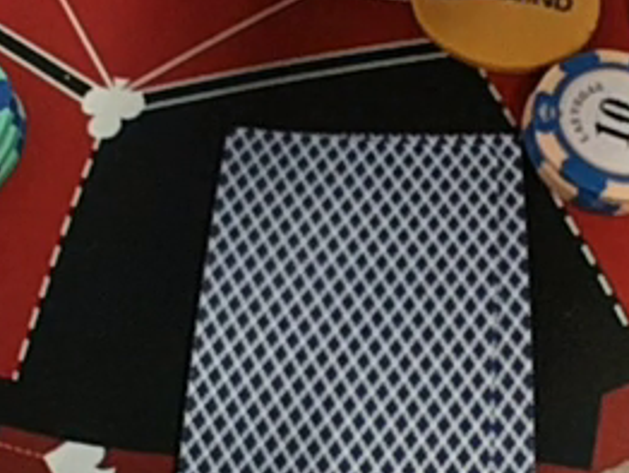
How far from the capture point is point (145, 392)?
0.166 meters

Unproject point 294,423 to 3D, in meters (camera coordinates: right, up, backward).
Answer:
(-0.004, -0.037, -0.158)

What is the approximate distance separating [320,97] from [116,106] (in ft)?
0.166

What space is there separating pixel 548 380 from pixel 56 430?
105 mm

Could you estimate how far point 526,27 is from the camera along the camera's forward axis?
0.626 ft

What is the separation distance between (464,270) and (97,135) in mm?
94

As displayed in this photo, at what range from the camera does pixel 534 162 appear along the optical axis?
0.175 meters

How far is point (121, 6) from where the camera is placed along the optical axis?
0.210 meters

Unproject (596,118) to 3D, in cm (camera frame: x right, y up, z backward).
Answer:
(6.2, 2.7, -17.2)

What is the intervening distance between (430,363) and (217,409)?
0.044 meters

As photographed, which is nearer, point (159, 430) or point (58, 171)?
point (159, 430)

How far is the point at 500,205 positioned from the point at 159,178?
0.078 meters

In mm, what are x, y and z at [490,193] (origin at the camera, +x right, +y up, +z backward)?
(38, 10, -174)

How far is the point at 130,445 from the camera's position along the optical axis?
0.532 ft

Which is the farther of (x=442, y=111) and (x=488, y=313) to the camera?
(x=442, y=111)

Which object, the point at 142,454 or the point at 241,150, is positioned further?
the point at 241,150

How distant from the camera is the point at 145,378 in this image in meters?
0.167

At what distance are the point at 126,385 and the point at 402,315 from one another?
6.0 cm

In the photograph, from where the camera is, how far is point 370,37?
0.197 meters

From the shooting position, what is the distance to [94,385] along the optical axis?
168 millimetres

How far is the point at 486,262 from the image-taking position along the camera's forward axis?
0.548 ft
